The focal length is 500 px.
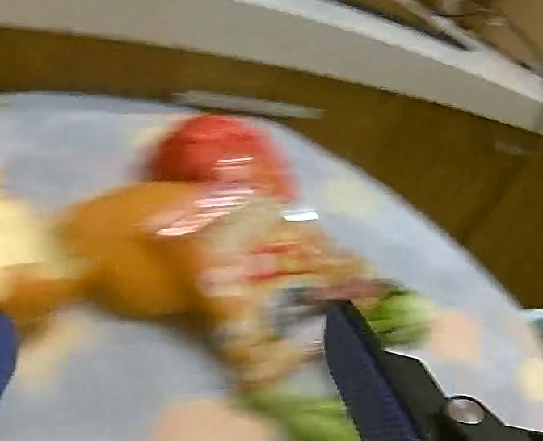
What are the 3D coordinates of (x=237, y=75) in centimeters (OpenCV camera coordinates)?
(-2.7, -12.4, 41.3)

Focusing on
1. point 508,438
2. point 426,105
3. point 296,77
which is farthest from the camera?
point 426,105

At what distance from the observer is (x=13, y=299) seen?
0.568ft

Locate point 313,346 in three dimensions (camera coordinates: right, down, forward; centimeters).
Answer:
(2.1, 5.7, 22.2)

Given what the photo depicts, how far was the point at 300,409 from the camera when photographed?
21.5 centimetres

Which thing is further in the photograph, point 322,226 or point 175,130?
point 322,226

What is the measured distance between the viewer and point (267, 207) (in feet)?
0.837

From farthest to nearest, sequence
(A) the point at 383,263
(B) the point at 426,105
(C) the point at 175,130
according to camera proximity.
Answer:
(B) the point at 426,105, (A) the point at 383,263, (C) the point at 175,130

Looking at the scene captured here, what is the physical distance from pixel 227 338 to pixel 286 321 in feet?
0.094

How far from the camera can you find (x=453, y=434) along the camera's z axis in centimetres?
7.6

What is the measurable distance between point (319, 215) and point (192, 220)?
0.151m

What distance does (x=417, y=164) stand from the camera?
2.050 feet

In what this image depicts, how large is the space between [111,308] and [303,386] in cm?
10.3

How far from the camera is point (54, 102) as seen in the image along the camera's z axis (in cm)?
32.2

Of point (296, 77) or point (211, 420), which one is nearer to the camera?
point (211, 420)

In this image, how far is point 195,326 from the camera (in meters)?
0.242

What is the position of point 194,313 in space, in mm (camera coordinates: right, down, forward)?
(-38, 47, 246)

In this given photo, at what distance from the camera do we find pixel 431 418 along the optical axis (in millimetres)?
80

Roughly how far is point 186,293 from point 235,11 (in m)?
0.238

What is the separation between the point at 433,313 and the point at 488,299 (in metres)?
0.079

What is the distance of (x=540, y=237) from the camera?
3.008 feet

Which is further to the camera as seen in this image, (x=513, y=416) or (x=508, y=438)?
(x=513, y=416)

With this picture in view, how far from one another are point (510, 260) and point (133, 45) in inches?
35.79
